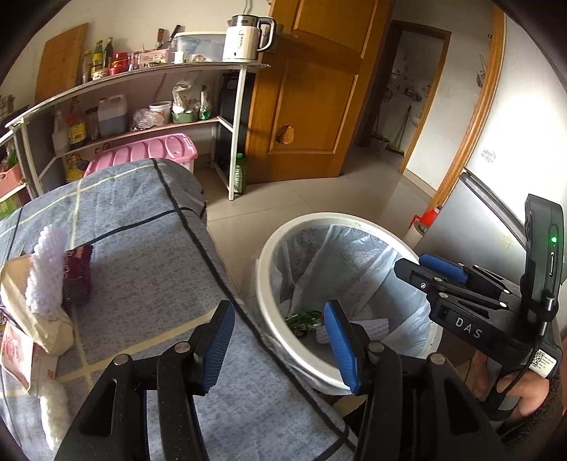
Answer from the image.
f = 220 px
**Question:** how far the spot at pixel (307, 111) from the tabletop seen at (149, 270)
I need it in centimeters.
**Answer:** The distance separating the spot at pixel (307, 111) and the tabletop seen at (149, 270) is roughly 125.0 cm.

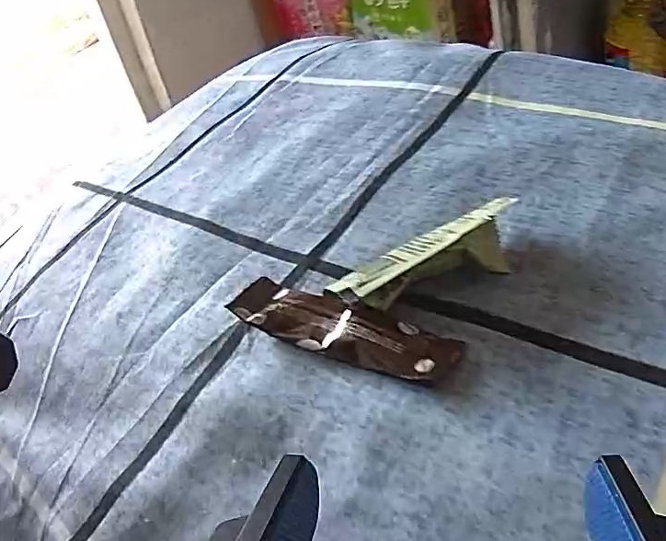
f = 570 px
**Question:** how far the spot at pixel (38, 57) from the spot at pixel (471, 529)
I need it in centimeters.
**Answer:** The distance separating the spot at pixel (38, 57) and the spot at pixel (471, 529) is roughly 308.1 cm.

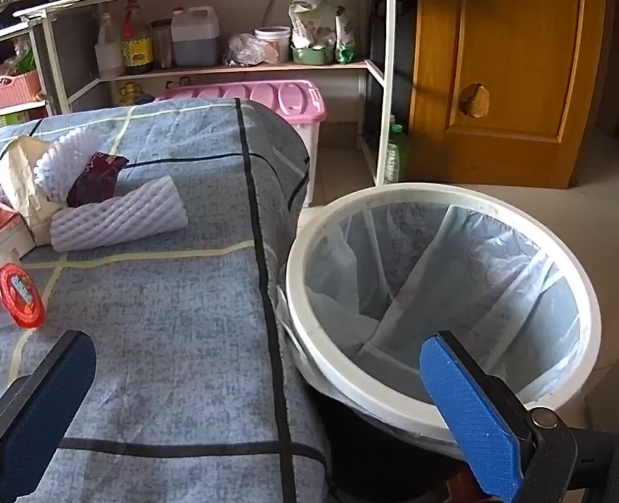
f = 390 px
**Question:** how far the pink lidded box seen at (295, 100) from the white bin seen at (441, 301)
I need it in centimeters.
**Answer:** The distance separating the pink lidded box seen at (295, 100) and the white bin seen at (441, 301) is roughly 89.8 cm.

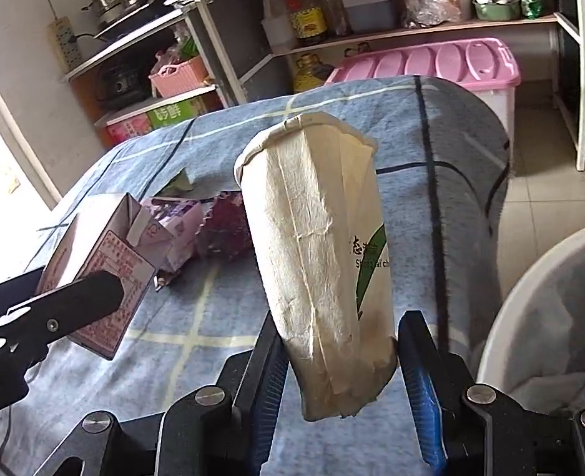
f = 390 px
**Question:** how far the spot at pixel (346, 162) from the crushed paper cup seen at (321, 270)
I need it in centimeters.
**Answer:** The distance separating the spot at pixel (346, 162) and the crushed paper cup seen at (321, 270) is roughly 3.0 cm.

